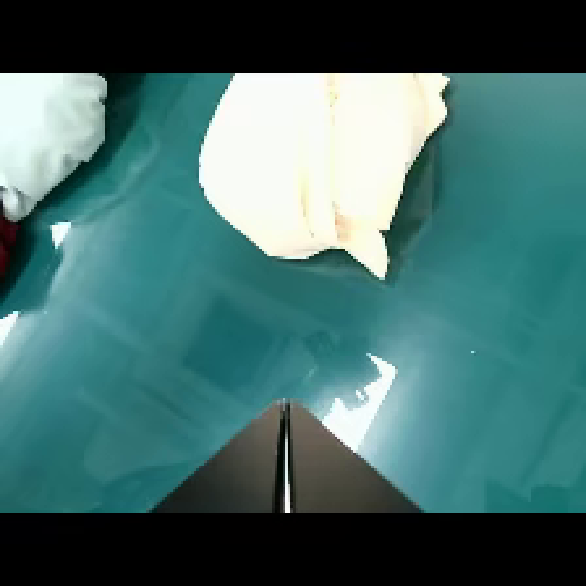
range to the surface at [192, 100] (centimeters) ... 65.0
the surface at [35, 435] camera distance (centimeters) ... 61.8
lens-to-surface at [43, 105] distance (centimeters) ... 63.5
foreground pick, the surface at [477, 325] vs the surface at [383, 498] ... surface at [383, 498]
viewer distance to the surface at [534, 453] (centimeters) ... 43.0
